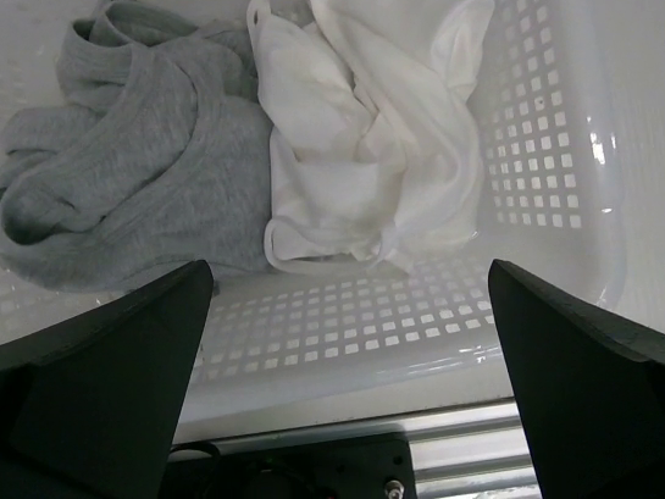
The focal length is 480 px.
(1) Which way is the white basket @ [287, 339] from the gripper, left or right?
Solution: left
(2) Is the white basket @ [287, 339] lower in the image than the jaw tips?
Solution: yes
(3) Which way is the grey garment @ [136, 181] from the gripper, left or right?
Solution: left
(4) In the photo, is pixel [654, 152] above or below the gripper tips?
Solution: above
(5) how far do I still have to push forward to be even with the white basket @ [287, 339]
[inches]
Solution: 1.2 inches
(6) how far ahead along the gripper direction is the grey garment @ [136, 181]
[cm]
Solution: 8.4 centimetres
